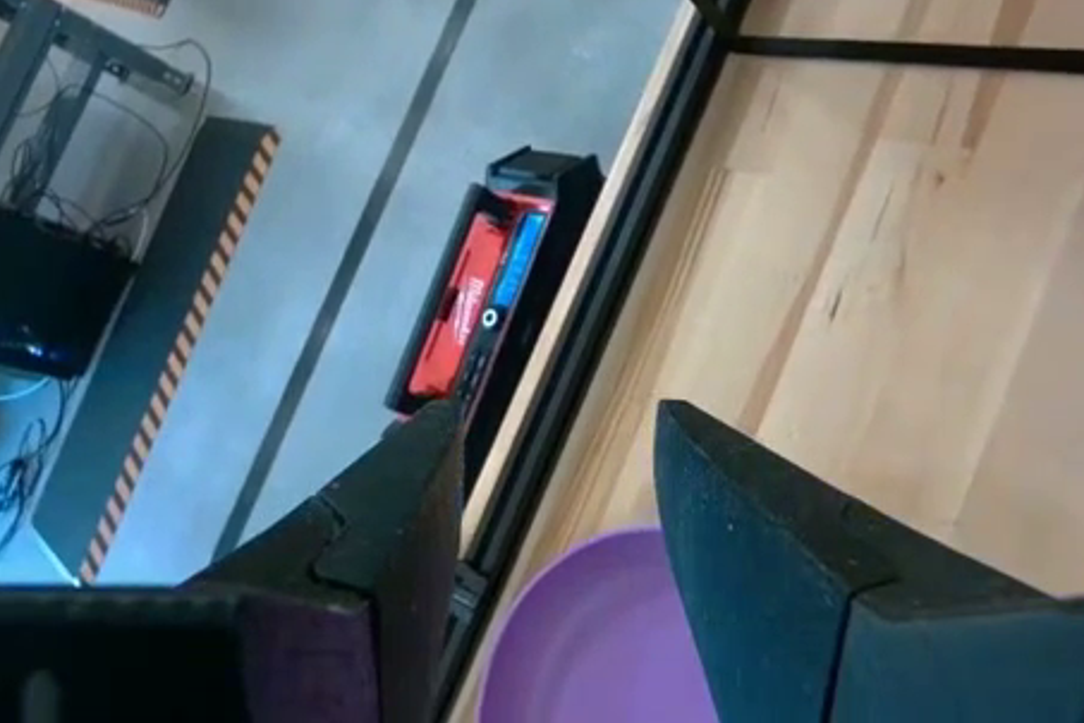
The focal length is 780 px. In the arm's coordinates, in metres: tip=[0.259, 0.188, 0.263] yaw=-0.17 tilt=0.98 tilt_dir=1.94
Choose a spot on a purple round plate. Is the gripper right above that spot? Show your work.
Purple round plate: pixel (597, 661)
Spot straight below the gripper: (948, 584)
Error right in the picture ≈ -0.160 m
Error up in the picture ≈ -0.026 m
Picture right, in the arm's axes = (cos(yaw), sin(yaw)) = (cos(-0.17), sin(-0.17)) = (0.986, -0.169)
Picture up, in the arm's axes = (-sin(yaw), cos(yaw)) = (0.169, 0.986)
Move = error right × picture right + error up × picture up = -0.160 × (0.986, -0.169) + (-0.026) × (0.169, 0.986) = (-0.162, 0.001) m
Target = tip + move = (0.259, 0.188) + (-0.162, 0.001) = (0.097, 0.189) m
Distance to move = √((-0.162)² + 0.001²) = 0.162 m
Lined up (within 0.02 m)? 0.162 ≥ 0.02, so no
